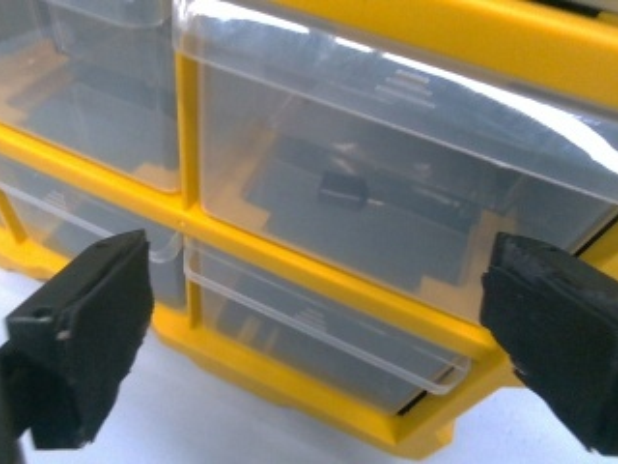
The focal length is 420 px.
Measured from the camera, the middle-row drawer at [406, 174] is 4.6 inches away.
Measured from the camera, the bottom drawer at [319, 335] is 6.4 inches away.
Measured from the camera, point [176, 416] is 8.6 inches away.
Measured from the camera, point [201, 372] is 9.3 inches away.
Measured from the camera, point [522, 91] is 3.5 inches away.
Measured from the camera, point [95, 290] is 2.7 inches away.
Point [37, 194] has a depth from the camera of 7.0 inches.
